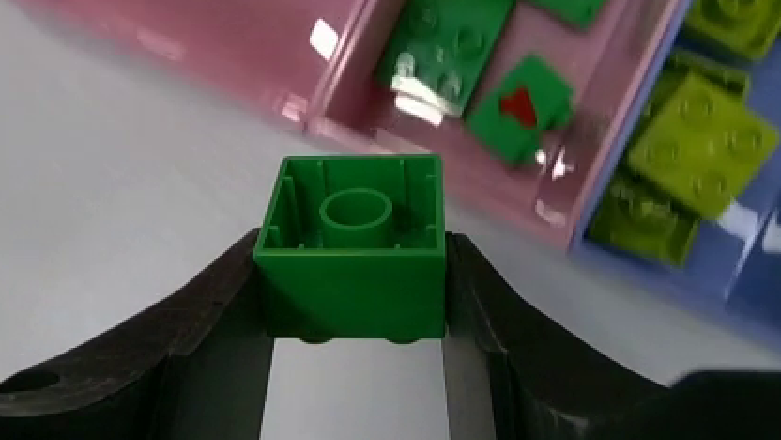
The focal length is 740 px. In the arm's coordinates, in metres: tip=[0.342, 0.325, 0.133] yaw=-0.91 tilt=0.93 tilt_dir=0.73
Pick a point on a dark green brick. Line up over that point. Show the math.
Dark green brick: at (352, 241)
Spot straight below the gripper: (357, 249)
Gap right in the image ≈ 0.001 m
Gap up in the image ≈ 0.003 m
Image right, in the arm's axes = (cos(yaw), sin(yaw)) = (cos(-0.91), sin(-0.91)) = (0.614, -0.790)
Image up, in the arm's axes = (-sin(yaw), cos(yaw)) = (0.790, 0.614)
Move = gap right * image right + gap up * image up = 0.001 * (0.614, -0.790) + 0.003 * (0.790, 0.614) = (0.003, 0.001) m
Goal = tip + move = (0.342, 0.325) + (0.003, 0.001) = (0.345, 0.326) m
Distance to move = sqrt(0.003^2 + 0.001^2) = 0.003 m
Already lined up (within 0.02 m)? 0.003 < 0.02, so yes
